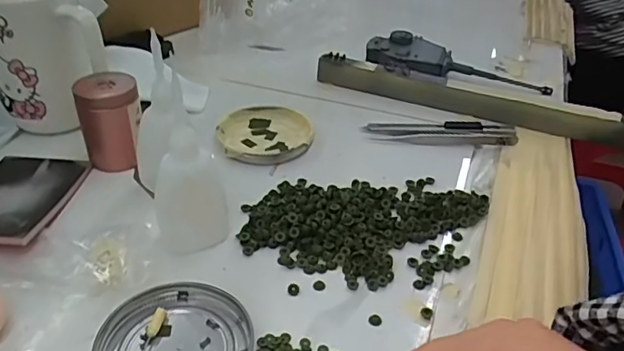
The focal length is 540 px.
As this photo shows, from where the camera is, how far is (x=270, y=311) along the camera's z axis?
0.307 m

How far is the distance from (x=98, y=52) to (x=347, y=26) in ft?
1.164

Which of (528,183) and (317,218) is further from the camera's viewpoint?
(528,183)

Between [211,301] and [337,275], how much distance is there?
78 millimetres

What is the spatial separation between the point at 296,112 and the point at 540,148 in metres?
0.216

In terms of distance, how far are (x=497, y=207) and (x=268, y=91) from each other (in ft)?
0.825

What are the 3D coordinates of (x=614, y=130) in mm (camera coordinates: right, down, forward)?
(254, -38, 452)

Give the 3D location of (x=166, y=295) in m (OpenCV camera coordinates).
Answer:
(-0.084, 0.069, 0.311)

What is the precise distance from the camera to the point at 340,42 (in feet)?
2.205

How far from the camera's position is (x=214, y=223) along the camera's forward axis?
34.3cm

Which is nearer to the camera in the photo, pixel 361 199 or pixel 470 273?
pixel 470 273

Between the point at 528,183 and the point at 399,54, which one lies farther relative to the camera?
the point at 399,54

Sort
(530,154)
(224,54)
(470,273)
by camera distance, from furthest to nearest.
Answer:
1. (224,54)
2. (530,154)
3. (470,273)

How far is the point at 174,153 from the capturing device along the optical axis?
12.48 inches

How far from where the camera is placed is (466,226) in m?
0.373

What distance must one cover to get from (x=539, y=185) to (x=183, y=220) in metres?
0.264

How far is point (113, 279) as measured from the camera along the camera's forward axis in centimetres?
31.0

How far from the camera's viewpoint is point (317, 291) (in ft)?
1.058

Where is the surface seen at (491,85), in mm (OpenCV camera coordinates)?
(185, -93, 557)

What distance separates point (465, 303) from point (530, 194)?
0.125 m

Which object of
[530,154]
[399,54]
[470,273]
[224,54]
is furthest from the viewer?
[224,54]

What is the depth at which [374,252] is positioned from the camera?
34.5cm

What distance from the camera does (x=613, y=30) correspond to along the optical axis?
3.605ft
